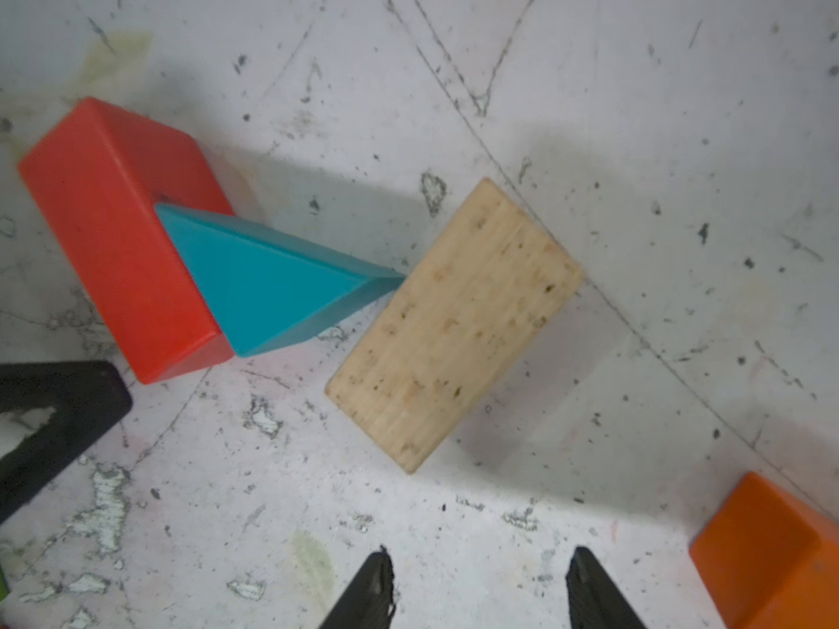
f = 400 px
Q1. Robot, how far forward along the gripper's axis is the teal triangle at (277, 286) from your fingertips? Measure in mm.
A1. I'd say 26 millimeters.

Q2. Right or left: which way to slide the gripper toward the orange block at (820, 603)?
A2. Hmm, right.

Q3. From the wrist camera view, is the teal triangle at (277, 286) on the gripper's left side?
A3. Yep

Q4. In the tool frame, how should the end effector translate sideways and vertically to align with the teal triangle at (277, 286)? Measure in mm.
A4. Shift 47 millimeters left and 58 millimeters up.

